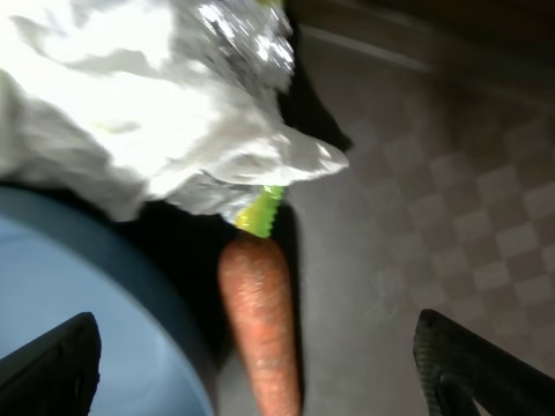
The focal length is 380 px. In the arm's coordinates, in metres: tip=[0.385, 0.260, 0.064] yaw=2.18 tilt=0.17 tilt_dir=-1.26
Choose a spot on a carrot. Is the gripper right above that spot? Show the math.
Carrot: pixel (253, 267)
Spot straight below the gripper: (270, 250)
Offset right in the image ≈ -0.006 m
Offset up in the image ≈ -0.005 m
Image right, in the arm's axes = (cos(yaw), sin(yaw)) = (cos(2.18), sin(2.18)) = (-0.572, 0.820)
Image up, in the arm's axes = (-sin(yaw), cos(yaw)) = (-0.820, -0.572)
Move = offset right · image right + offset up · image up = -0.006 · (-0.572, 0.820) + (-0.005) · (-0.820, -0.572) = (0.008, -0.002) m
New position = tip + move = (0.385, 0.260) + (0.008, -0.002) = (0.393, 0.258) m
Length of the move = √(0.008² + (-0.002)²) = 0.008 m
Lined up (within 0.02 m)? 0.008 < 0.02, so yes
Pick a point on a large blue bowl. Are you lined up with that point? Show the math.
Large blue bowl: pixel (1, 264)
Spot straight below the gripper: (270, 250)
Offset right in the image ≈ -0.140 m
Offset up in the image ≈ -0.031 m
Image right, in the arm's axes = (cos(yaw), sin(yaw)) = (cos(2.18), sin(2.18)) = (-0.572, 0.820)
Image up, in the arm's axes = (-sin(yaw), cos(yaw)) = (-0.820, -0.572)
Move = offset right · image right + offset up · image up = -0.140 · (-0.572, 0.820) + (-0.031) · (-0.820, -0.572) = (0.105, -0.097) m
New position = tip + move = (0.385, 0.260) + (0.105, -0.097) = (0.490, 0.163) m
Length of the move = √(0.105² + (-0.097)²) = 0.143 m
Lined up (within 0.02 m)? 0.143 ≥ 0.02, so no
